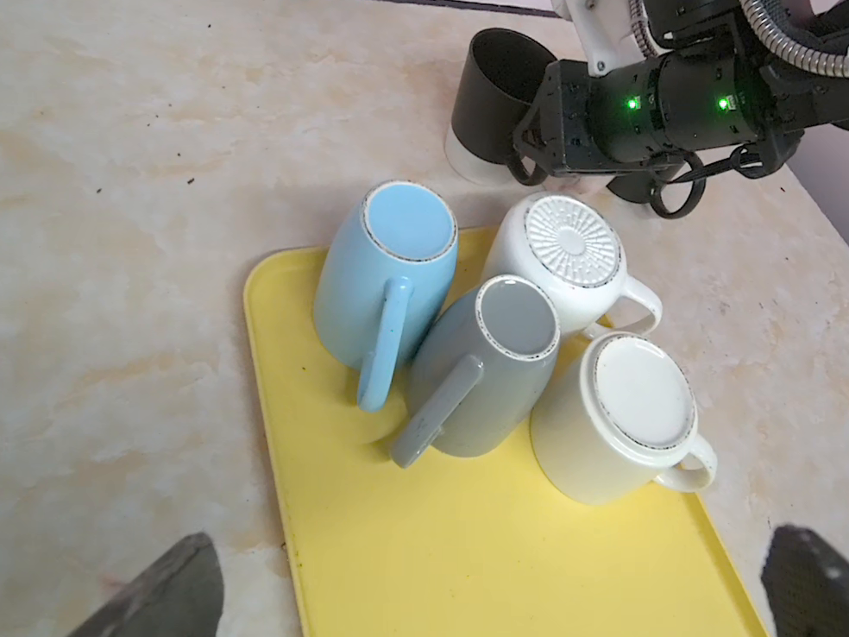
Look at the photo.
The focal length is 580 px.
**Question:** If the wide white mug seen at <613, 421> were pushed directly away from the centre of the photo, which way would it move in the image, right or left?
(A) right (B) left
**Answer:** (A) right

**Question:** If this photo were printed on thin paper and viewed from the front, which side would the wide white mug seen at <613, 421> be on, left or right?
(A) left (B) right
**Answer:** (B) right

